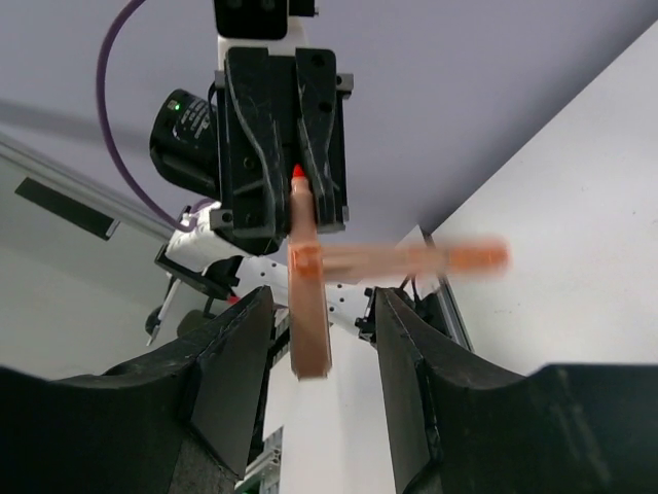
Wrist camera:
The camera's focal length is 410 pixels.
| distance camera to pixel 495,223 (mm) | 672 |
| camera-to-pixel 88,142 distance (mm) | 714 |
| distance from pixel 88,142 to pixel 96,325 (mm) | 2318 |
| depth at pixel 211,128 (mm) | 285 |
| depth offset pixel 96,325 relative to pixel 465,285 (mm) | 1950 |
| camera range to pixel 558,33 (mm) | 649 |
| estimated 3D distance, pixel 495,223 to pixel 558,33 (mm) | 324 |
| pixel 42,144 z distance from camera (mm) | 712 |
